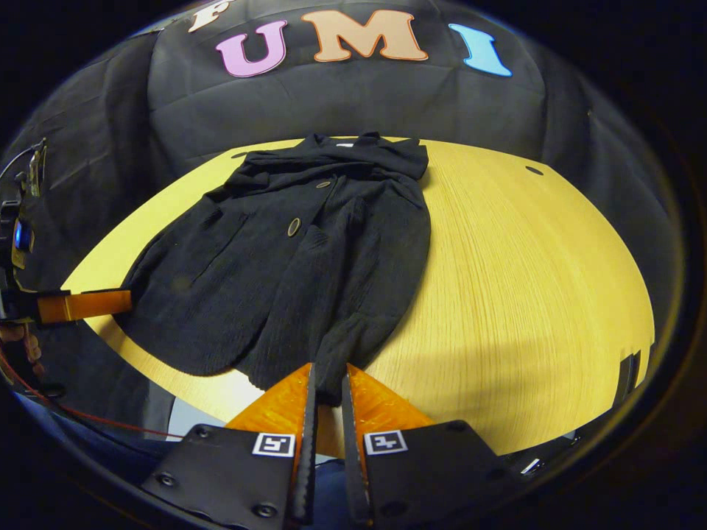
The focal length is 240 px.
Q: What's the front-to-back distance from the sleeve cuff at (329, 387) to the spot at (395, 199), relative to the camera?
A: about 16.2 centimeters
Q: I need to know which of the spot at (509, 174) and the spot at (492, 290) is farther from the camera.
A: the spot at (509, 174)
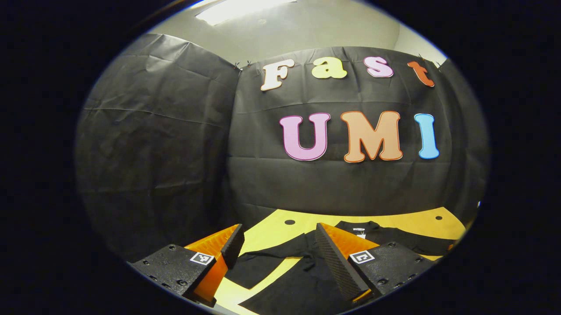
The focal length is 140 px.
Q: What's the front-to-back distance from the spot at (378, 195) to the spot at (293, 62), relative to the camera?
A: about 20.9 centimeters
Q: I need to know which of the spot at (358, 222) and the spot at (222, 85) is farther from the camera.
A: the spot at (222, 85)
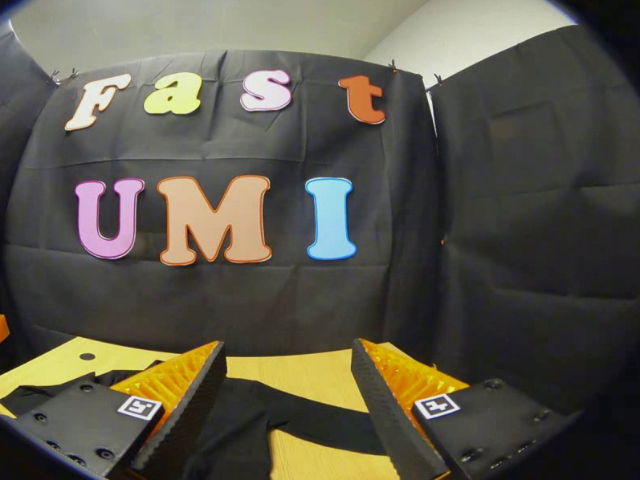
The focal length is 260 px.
Q: What's the front-to-back distance from the spot at (149, 213) to the spot at (425, 278), relative to the camera?
A: about 23.8 centimeters
Q: I need to know which of the spot at (495, 350) and the spread sleeve at (322, 422) is farther from the camera.
A: the spot at (495, 350)
